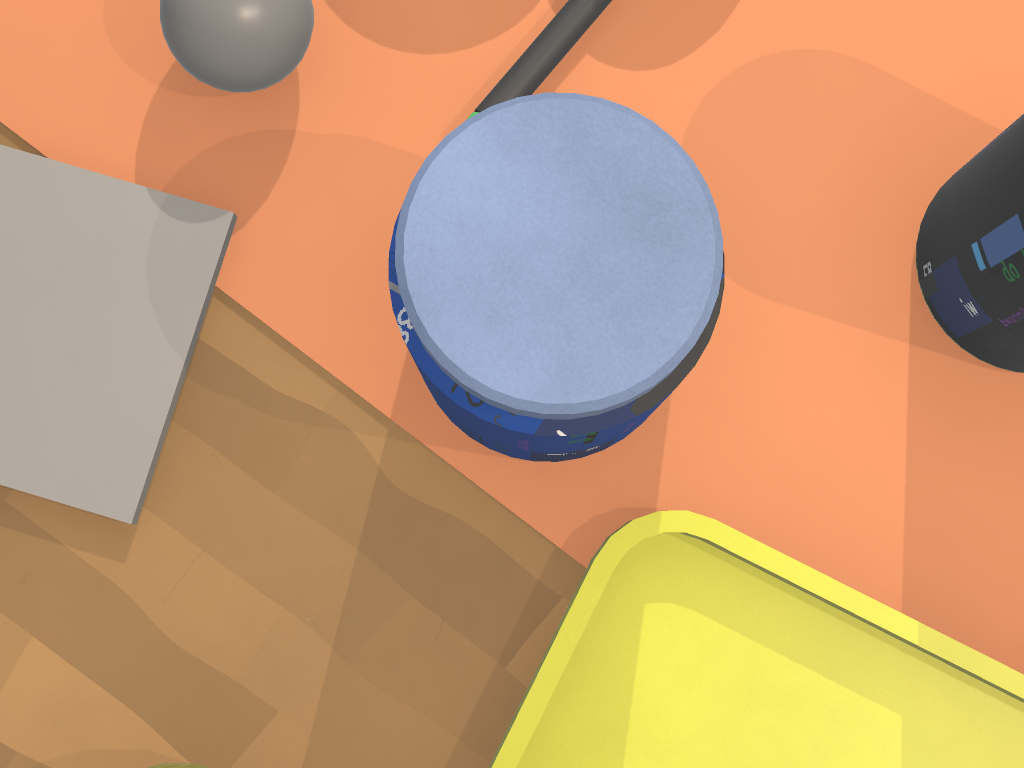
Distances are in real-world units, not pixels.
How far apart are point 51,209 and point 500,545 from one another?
162mm

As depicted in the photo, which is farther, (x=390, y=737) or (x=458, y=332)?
(x=390, y=737)

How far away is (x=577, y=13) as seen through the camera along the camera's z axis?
0.404 meters

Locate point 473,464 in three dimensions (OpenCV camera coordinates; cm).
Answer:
(-1.1, 2.3, 39.7)

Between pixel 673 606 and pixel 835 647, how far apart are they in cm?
4.7

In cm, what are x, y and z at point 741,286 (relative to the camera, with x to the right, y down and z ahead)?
(6.7, -2.8, 40.4)

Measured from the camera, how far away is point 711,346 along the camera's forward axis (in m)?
0.402

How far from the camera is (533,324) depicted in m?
0.292

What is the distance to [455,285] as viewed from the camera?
29.3 cm

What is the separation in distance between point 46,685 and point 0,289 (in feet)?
0.373

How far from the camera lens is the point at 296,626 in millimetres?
394

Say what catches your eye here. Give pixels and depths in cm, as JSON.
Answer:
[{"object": "jar", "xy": [556, 273], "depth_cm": 29.3}]

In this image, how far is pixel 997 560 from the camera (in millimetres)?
394

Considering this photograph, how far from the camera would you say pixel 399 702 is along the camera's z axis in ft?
1.284

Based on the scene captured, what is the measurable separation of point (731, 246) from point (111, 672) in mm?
216

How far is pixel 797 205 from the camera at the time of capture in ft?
1.335
